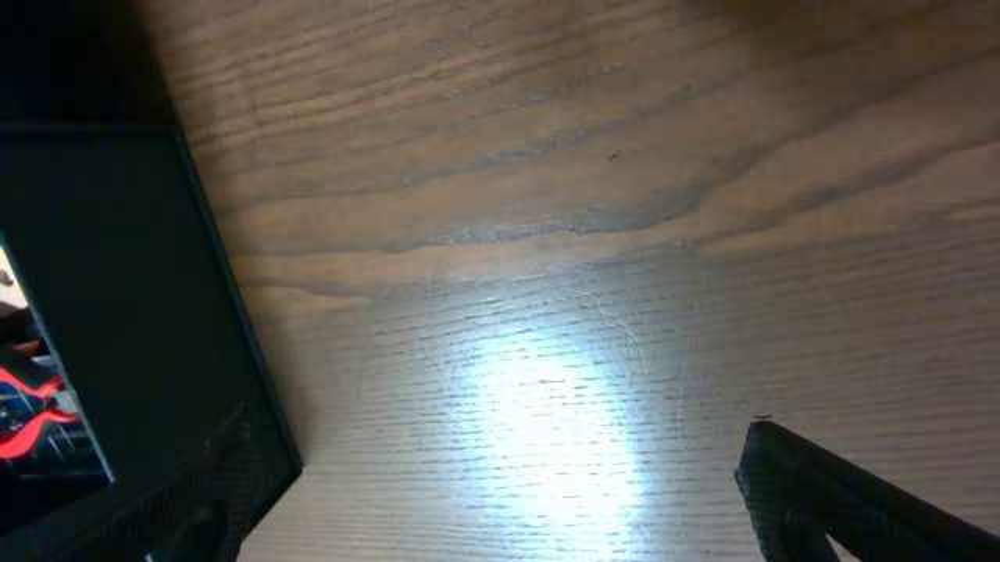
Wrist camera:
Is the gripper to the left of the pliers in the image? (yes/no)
No
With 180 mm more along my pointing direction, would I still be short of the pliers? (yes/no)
No
